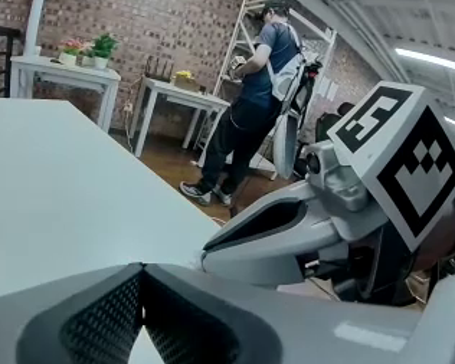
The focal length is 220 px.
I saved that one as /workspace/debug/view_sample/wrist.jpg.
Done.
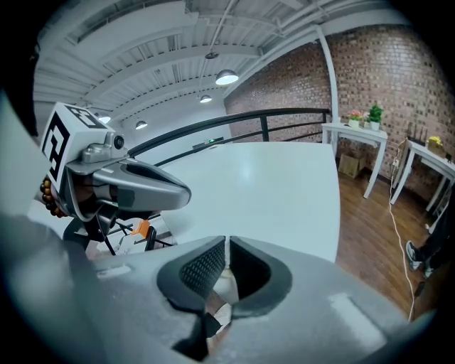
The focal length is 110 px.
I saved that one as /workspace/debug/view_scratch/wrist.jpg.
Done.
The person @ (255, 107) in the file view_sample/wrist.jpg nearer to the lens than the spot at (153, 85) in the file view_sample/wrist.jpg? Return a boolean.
true

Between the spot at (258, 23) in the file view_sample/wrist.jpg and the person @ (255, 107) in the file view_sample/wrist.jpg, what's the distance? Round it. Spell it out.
one hundred seventy-one centimetres

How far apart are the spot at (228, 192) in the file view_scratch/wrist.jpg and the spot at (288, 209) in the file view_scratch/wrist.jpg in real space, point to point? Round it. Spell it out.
thirteen centimetres

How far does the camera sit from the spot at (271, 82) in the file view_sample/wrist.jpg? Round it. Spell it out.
one hundred forty-six centimetres

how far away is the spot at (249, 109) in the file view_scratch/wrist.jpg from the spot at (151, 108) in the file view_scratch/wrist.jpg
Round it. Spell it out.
four hundred twenty-three centimetres

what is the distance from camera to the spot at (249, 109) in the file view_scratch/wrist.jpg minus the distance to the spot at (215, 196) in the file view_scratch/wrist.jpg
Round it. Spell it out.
three hundred nine centimetres

